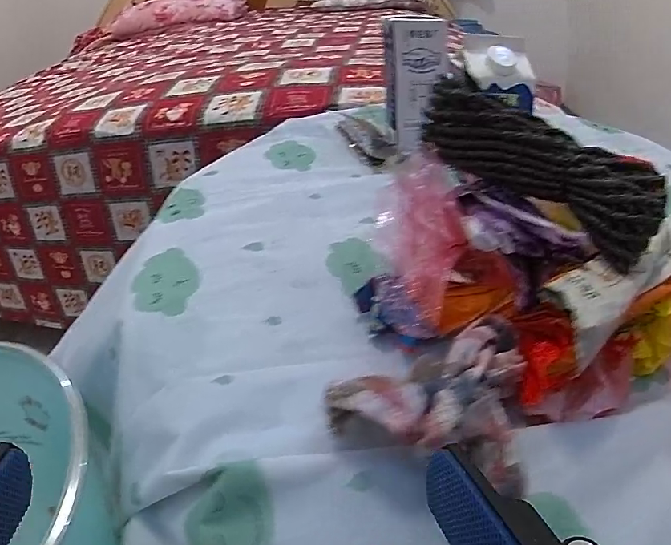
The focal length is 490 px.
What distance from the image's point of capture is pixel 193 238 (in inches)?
13.21

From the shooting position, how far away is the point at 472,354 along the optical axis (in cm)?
19.4

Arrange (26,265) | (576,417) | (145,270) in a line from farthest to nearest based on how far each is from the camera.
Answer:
(26,265) > (145,270) > (576,417)

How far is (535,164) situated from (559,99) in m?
2.737

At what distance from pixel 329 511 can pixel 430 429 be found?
4.7 centimetres

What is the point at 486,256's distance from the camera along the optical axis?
0.246 meters

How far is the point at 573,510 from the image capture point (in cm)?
15.7

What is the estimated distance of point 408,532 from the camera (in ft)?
0.501

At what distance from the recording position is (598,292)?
0.178 meters

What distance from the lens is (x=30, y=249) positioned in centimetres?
86.7

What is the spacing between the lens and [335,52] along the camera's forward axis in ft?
3.354

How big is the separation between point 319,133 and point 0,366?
1.217ft

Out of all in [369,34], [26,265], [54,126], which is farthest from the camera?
[369,34]

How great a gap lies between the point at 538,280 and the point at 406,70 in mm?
294

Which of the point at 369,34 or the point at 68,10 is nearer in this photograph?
the point at 369,34

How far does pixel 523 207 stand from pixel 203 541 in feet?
0.659

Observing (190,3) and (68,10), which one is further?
(68,10)

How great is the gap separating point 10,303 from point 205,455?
3.425 feet

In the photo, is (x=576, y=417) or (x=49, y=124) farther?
(x=49, y=124)

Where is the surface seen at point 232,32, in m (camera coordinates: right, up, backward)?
(-0.324, 0.859, -1.589)

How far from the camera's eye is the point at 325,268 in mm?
308

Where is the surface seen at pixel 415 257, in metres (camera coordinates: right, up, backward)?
(0.040, 0.008, -0.242)

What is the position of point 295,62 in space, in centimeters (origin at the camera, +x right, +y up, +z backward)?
(-5.8, 38.4, -84.6)
